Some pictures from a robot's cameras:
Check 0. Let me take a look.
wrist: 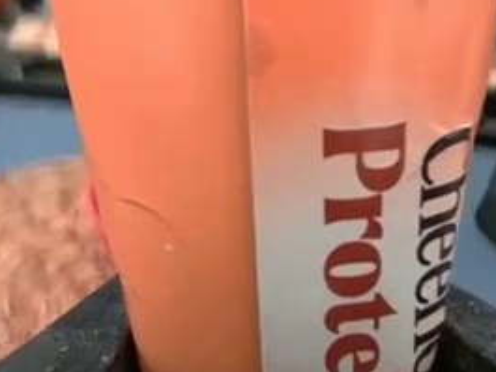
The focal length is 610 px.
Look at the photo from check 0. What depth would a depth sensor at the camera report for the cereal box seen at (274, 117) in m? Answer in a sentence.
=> The cereal box seen at (274, 117) lies at roughly 0.057 metres from the camera.
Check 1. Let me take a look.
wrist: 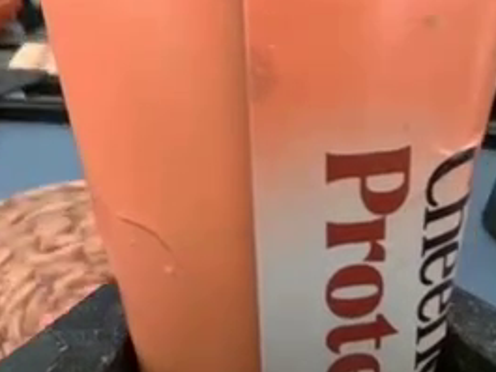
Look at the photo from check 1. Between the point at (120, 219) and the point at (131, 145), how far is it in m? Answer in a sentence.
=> The point at (120, 219) lies at a distance from the point at (131, 145) of about 0.010 metres.
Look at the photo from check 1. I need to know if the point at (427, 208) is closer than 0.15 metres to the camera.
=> Yes
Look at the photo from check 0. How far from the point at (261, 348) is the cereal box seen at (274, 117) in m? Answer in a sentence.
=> From the cereal box seen at (274, 117) to the point at (261, 348) it is 0.027 metres.
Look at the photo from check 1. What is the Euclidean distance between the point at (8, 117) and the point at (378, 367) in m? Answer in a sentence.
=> Measured in 3D, the distance from the point at (8, 117) to the point at (378, 367) is 0.640 metres.
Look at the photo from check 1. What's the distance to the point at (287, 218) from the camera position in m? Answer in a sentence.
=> Measured from the camera, the point at (287, 218) is 0.061 metres away.
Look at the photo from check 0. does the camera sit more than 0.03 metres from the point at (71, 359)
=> Yes
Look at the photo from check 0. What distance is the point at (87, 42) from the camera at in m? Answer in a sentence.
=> The distance between the camera and the point at (87, 42) comes out to 0.058 metres.
